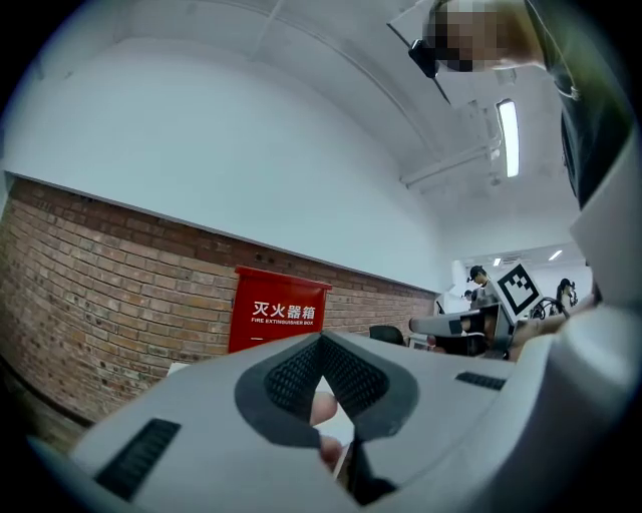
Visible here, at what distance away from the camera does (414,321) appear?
197 millimetres

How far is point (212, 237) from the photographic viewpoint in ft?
2.26

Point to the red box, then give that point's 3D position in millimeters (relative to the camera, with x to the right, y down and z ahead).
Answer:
[280, 312], at (-134, 184, 472)

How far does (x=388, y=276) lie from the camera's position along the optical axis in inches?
53.31

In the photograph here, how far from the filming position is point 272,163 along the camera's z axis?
2.593 feet

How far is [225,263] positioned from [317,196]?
68.7 cm

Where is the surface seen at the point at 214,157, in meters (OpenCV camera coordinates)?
(-0.548, -0.507, 0.599)

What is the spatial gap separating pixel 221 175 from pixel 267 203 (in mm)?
279

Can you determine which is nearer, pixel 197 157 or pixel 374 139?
pixel 197 157

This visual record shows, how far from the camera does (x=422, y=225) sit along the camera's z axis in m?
2.13

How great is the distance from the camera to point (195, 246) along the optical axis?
635mm

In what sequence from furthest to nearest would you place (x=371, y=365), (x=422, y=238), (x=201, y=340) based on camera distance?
(x=422, y=238)
(x=201, y=340)
(x=371, y=365)

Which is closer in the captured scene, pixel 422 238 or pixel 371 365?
pixel 371 365

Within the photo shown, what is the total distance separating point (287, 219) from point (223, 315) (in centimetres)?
61.7

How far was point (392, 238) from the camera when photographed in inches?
57.90

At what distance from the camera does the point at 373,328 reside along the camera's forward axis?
3.598 feet

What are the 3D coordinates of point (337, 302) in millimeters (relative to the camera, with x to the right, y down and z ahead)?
(125, 349, 1118)

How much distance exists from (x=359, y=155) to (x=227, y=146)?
1.21m
